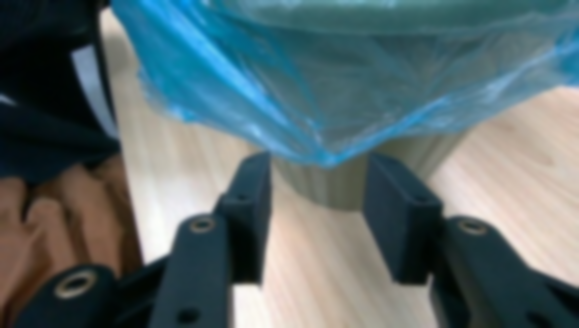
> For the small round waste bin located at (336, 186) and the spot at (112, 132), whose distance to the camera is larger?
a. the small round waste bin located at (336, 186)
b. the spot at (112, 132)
b
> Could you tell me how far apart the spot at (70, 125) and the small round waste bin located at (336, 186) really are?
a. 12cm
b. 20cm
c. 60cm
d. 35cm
d
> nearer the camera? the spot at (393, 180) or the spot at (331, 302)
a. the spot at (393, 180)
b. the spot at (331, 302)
a
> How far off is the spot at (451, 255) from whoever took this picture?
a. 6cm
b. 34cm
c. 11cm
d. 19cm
a
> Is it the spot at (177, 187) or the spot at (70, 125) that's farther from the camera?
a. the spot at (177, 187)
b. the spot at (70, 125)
b
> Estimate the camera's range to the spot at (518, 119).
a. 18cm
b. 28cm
b
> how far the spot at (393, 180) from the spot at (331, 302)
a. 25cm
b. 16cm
b
